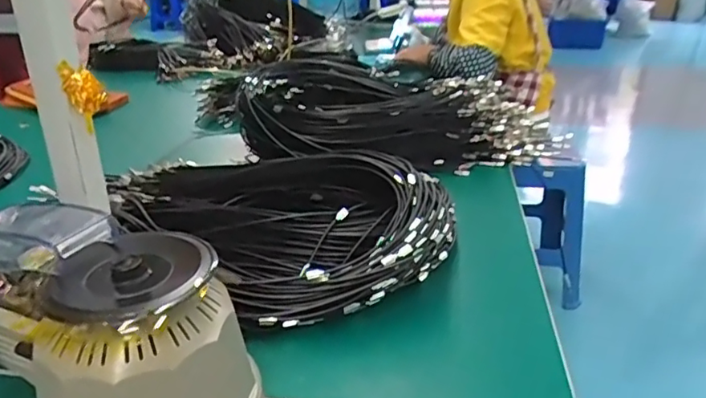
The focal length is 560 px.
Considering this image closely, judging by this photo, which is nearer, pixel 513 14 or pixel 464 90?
pixel 464 90

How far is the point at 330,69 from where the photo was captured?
1123mm

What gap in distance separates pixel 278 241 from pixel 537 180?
45.98 inches

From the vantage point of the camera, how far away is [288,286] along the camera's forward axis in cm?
54.1

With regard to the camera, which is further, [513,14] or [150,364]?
[513,14]

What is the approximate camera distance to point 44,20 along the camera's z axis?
1.466ft

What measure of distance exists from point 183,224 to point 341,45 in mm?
1386

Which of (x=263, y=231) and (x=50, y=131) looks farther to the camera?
(x=263, y=231)

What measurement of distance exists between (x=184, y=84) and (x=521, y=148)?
1000mm

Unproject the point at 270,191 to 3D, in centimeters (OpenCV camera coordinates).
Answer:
(-11.4, -1.1, 77.7)

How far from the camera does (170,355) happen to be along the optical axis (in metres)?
0.360

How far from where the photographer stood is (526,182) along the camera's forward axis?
160.0cm

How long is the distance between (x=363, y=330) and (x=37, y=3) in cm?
42.5

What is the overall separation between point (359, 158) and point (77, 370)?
415 millimetres

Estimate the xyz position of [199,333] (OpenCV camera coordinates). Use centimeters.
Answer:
(-10.4, 9.1, 37.7)

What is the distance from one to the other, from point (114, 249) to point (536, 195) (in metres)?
1.957

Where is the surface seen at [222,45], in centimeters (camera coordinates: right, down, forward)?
(-41.1, -48.4, 176.3)

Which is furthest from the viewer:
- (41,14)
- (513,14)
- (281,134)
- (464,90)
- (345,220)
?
(513,14)

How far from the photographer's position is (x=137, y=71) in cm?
160.3

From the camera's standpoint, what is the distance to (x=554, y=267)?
1722 mm

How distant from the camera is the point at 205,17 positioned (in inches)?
73.88

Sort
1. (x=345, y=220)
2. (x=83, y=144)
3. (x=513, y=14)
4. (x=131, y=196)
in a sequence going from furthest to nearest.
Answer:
(x=513, y=14)
(x=131, y=196)
(x=345, y=220)
(x=83, y=144)

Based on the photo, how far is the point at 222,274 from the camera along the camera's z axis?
0.571 meters
